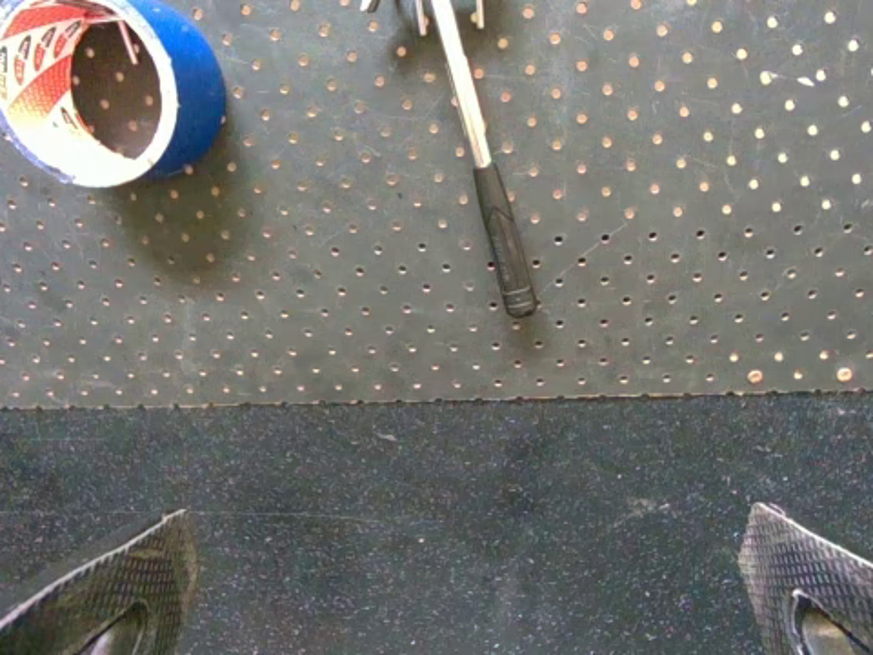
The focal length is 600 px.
remaining stroke from the gripper tips to the dark pegboard located at (773,157): 239 millimetres
left-right and up-down from the gripper's centerline to the tape roll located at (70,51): left by 210 millimetres; up by 57 millimetres
L/R of the dark pegboard located at (773,157) w.r.t. gripper: right
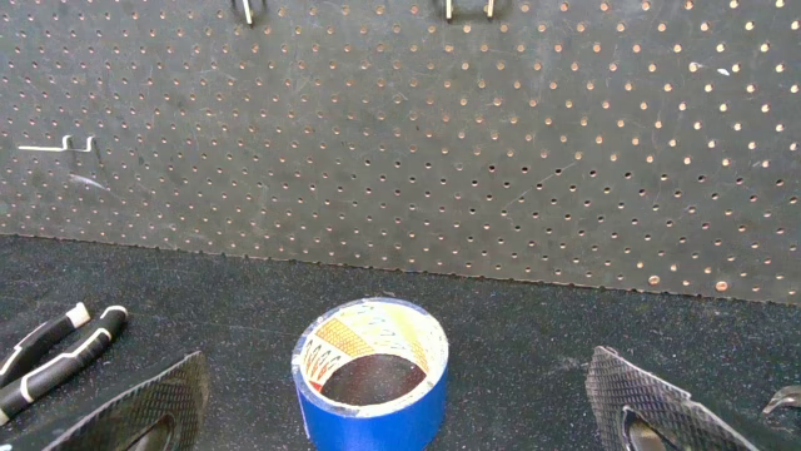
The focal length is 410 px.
remaining stroke from the gripper tips to the tape roll: 138 millimetres
left-right and up-down from the gripper's centerline to the pliers located at (26,383): left by 253 millimetres; down by 148 millimetres
L/R of the dark pegboard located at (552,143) w.r.t. gripper: right
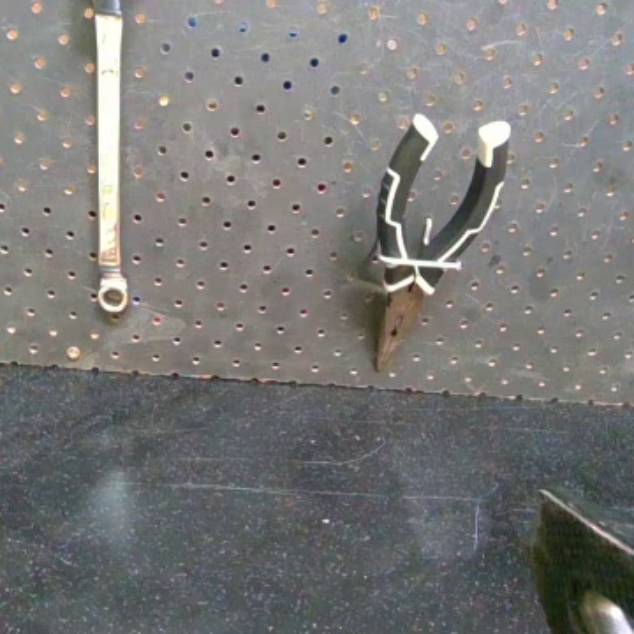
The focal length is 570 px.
remaining stroke from the gripper tips to the wrench: 238 millimetres
L/R of the pliers w.r.t. gripper: right
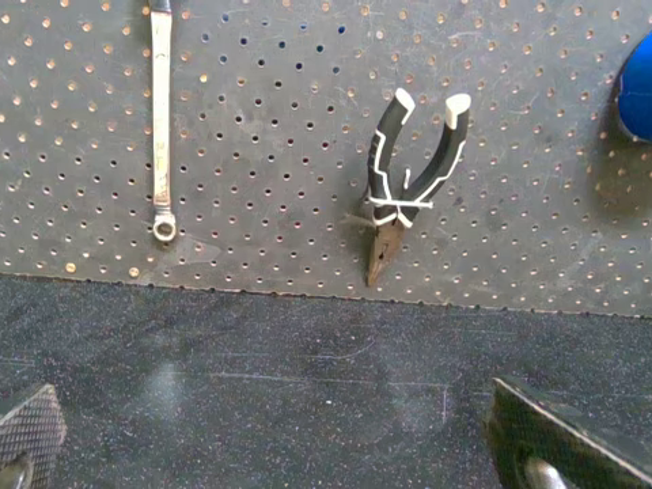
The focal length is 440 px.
remaining stroke from the gripper tips to the pliers: 223 millimetres
L/R of the wrench w.r.t. gripper: left
